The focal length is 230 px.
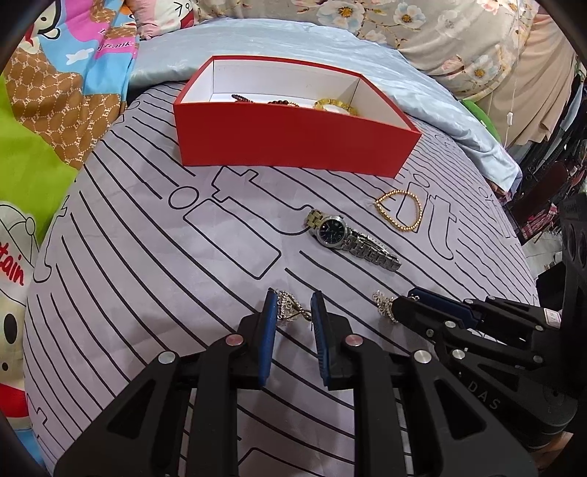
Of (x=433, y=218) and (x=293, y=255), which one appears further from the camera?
(x=433, y=218)

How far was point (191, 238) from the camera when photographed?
15.1cm

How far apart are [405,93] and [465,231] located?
0.356 metres

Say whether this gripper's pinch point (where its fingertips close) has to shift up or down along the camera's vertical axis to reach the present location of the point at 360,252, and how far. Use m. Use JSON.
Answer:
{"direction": "up", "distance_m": 0.024}

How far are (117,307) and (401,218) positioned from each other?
0.822 ft

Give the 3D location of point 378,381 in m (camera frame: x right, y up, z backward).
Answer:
(0.027, -0.045, -0.057)

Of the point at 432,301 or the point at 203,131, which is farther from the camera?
the point at 203,131

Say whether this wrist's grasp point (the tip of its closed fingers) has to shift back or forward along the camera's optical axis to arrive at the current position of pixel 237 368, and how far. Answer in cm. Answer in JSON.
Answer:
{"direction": "back", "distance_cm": 6.2}

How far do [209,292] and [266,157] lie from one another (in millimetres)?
126

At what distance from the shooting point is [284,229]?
0.562 feet

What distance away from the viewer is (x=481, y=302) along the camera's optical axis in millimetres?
120

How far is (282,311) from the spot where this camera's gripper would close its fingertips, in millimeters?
13

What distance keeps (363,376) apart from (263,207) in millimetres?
144

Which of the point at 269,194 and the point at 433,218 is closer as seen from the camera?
the point at 269,194

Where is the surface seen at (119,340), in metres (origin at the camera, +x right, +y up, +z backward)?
(-0.113, -0.066, -0.102)

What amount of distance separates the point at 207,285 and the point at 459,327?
6.22 inches

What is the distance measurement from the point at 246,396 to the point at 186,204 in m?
0.145

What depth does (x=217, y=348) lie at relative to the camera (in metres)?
0.073

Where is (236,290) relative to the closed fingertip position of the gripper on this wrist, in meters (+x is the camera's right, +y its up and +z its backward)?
(-0.037, 0.001, -0.010)

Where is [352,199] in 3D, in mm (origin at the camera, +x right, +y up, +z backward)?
(54, 36, -201)

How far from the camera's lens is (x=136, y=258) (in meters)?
0.132

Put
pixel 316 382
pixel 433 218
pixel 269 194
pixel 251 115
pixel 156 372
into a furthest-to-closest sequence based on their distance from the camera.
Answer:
pixel 433 218
pixel 269 194
pixel 251 115
pixel 316 382
pixel 156 372

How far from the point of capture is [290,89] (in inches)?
11.44

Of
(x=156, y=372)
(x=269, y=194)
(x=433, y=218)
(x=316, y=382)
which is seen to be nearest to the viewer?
(x=156, y=372)

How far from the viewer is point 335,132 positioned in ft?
0.578

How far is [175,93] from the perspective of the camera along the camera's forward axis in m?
0.261

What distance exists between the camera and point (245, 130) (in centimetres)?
16.5
